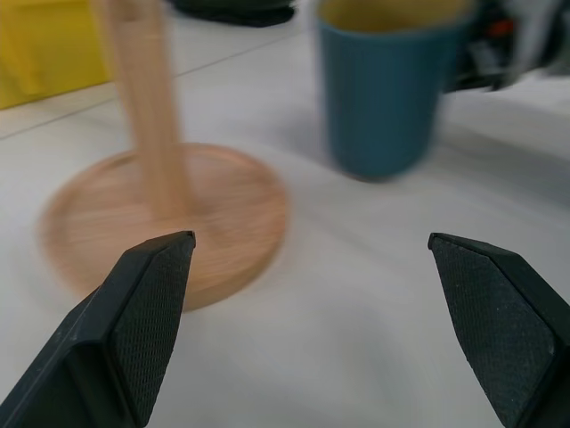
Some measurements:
How far off is the spot at (x=508, y=65) from whoever took this picture? Round it. Tell me briefly.
It's 22 centimetres away.
the spot at (x=298, y=164) or the spot at (x=112, y=30) nearer to camera
Tell me briefly.
I'd say the spot at (x=112, y=30).
the spot at (x=43, y=92) or the spot at (x=531, y=359) nearer to camera
Tell me briefly.
The spot at (x=531, y=359), by the look of it.
How far off is the spot at (x=175, y=120) from whoever took this picture? Round it. Tell me briefly.
About 16 centimetres.
